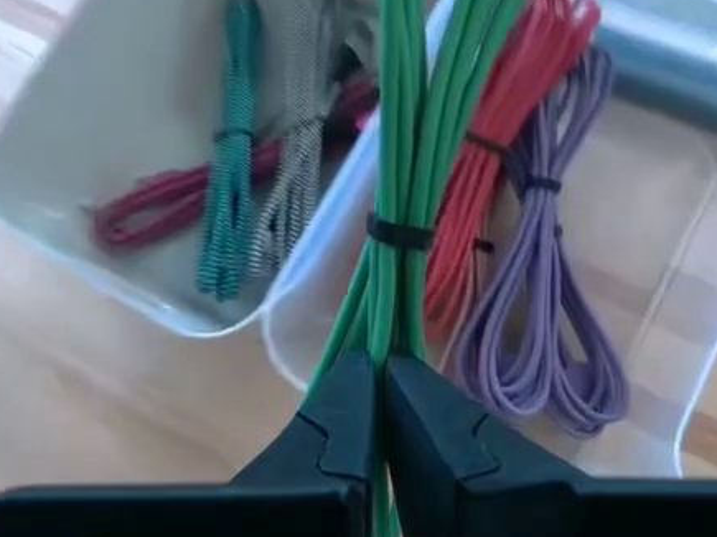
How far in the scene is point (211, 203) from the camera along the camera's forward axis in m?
0.25

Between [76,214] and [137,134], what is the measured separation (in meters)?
0.05

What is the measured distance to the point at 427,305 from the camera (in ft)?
0.76

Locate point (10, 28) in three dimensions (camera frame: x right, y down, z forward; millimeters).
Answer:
(-220, -152, 325)

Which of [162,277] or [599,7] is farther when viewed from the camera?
[162,277]

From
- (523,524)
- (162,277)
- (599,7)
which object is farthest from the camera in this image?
(162,277)

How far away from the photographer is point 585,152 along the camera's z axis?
0.851ft

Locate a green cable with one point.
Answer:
(401, 162)

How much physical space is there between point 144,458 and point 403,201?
0.694 ft

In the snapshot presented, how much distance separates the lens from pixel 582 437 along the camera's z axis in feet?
0.74

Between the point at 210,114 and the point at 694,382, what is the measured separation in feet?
0.87

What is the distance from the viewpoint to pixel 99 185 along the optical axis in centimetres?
26.0

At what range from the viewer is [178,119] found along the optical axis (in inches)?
11.15

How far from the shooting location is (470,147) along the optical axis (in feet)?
0.73

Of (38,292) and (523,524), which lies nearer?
(523,524)

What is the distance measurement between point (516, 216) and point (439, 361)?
2.94 inches

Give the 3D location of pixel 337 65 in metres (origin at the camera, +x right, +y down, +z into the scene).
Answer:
(-0.011, -0.101, 0.265)

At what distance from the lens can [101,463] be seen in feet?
0.83
